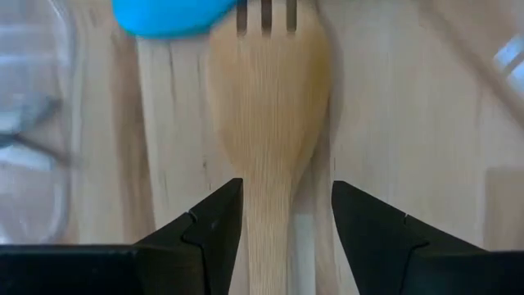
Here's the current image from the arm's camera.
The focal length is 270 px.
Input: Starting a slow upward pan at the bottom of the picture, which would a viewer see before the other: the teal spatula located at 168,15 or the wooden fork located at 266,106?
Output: the wooden fork
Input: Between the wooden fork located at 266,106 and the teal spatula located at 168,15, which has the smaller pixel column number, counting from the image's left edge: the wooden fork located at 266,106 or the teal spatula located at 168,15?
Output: the teal spatula
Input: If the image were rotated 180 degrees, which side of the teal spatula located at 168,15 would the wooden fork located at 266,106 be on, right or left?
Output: left
